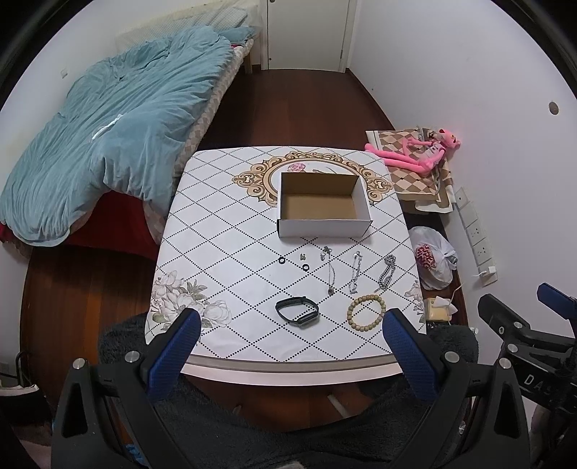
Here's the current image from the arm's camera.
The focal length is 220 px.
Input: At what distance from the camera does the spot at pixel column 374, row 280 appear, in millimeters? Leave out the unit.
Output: 424
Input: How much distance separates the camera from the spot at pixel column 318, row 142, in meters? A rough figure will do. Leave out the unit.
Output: 1.27
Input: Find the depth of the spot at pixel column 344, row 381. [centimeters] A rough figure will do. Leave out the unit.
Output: 34
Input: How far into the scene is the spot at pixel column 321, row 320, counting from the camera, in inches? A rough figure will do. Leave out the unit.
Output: 15
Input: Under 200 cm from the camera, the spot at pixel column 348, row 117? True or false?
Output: true
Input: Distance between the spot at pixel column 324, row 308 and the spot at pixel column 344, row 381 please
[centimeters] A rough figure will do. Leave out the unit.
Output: 15
